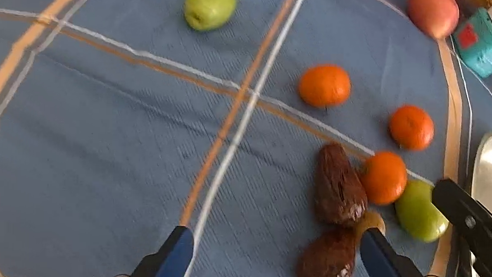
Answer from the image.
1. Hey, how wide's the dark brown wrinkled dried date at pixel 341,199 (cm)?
2.9 centimetres
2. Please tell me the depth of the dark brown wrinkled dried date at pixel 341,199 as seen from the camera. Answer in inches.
5.6 inches
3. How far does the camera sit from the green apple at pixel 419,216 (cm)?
15.8 centimetres
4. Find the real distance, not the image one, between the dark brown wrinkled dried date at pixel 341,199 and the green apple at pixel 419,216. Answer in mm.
68 millimetres
